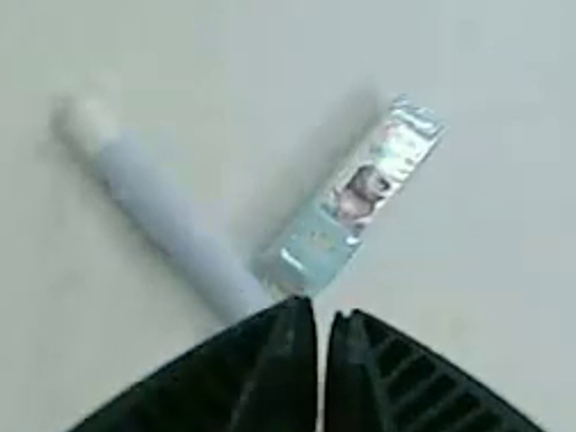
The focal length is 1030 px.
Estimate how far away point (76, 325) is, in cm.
24.5
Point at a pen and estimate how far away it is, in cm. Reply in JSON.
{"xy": [156, 216], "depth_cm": 25.8}
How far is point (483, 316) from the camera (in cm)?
28.5
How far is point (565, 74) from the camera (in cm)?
32.0
